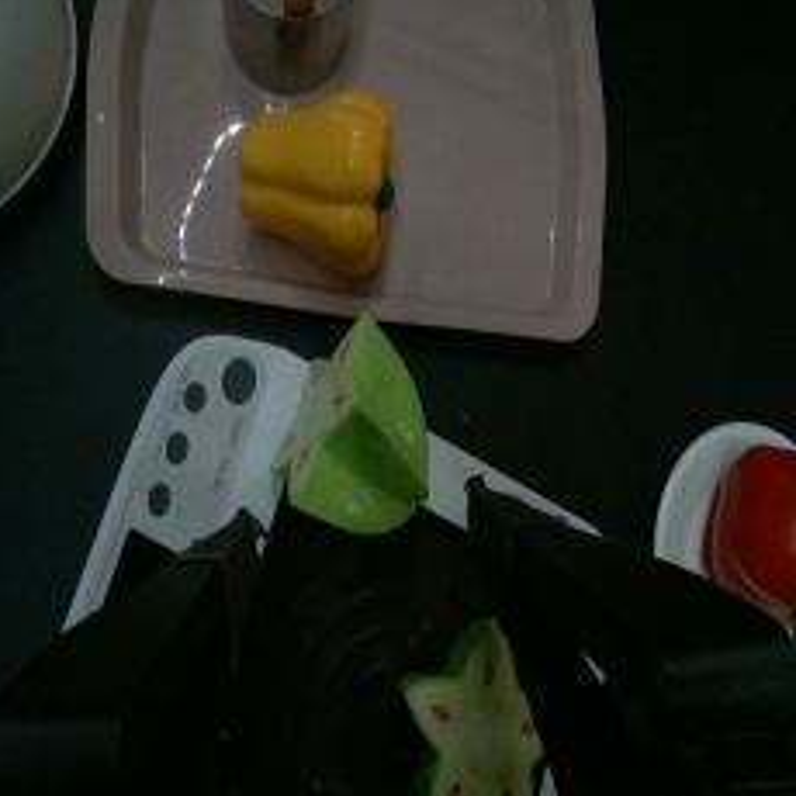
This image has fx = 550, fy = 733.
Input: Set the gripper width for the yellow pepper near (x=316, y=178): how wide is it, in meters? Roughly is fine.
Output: About 0.06 m across.
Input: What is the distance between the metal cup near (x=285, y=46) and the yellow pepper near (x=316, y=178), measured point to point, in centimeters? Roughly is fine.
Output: Roughly 6 cm.
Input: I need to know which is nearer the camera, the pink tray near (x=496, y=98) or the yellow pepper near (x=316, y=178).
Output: The yellow pepper is closer.
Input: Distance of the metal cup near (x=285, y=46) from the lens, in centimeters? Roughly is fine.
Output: It's 23 cm away.
